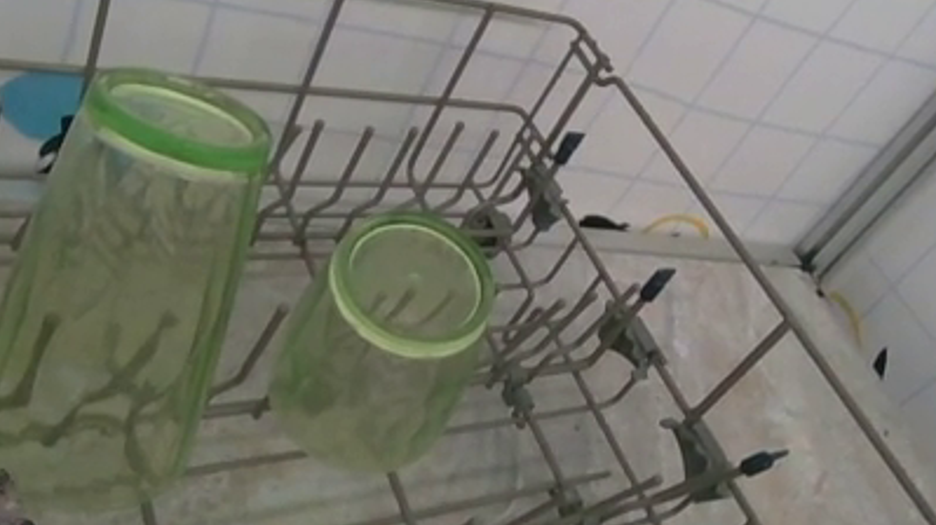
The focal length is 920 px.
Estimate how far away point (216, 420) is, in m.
0.44
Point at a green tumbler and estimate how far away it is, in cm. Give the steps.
Location: (104, 341)
Opposite edges: (17, 261), (224, 330)
Apparent size = √((224 - 17)² + (330 - 261)²) = 218 px
Real size ≈ 7.1 cm
Distance = focal length · real size / apparent size = 920 · 7.1 / 218 = 30.0 cm
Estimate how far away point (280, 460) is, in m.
0.44
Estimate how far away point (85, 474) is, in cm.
33.8
